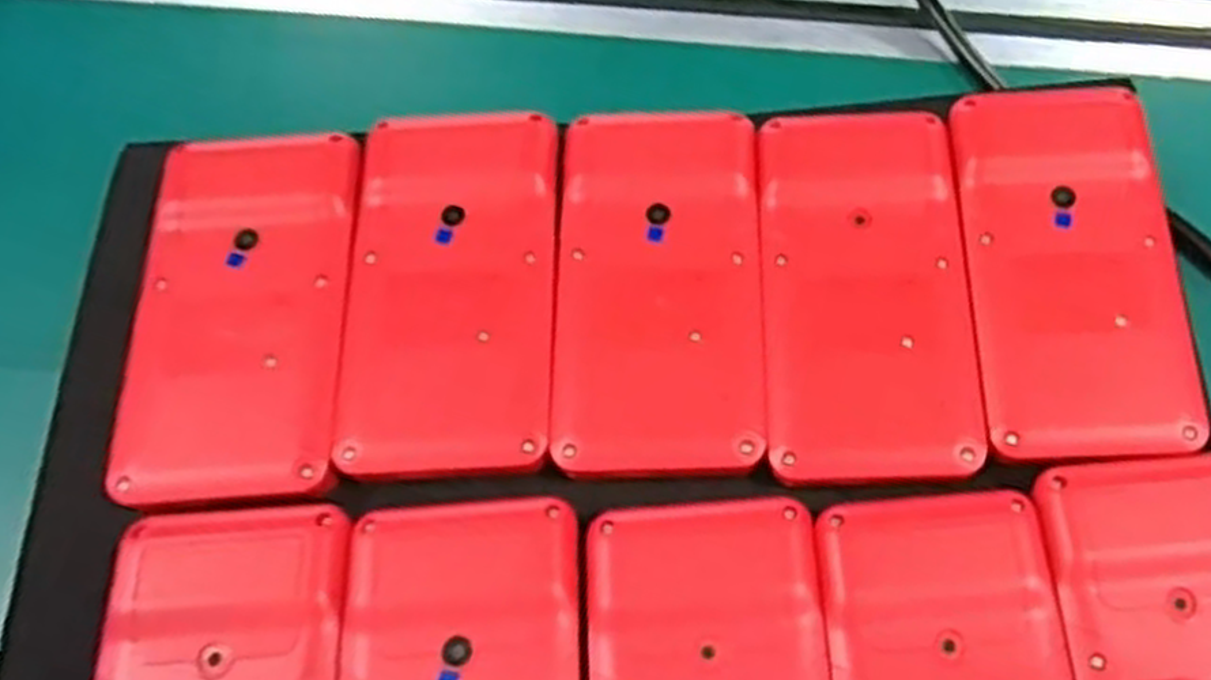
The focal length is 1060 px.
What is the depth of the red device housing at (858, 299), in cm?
32.2
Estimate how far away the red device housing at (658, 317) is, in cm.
32.5
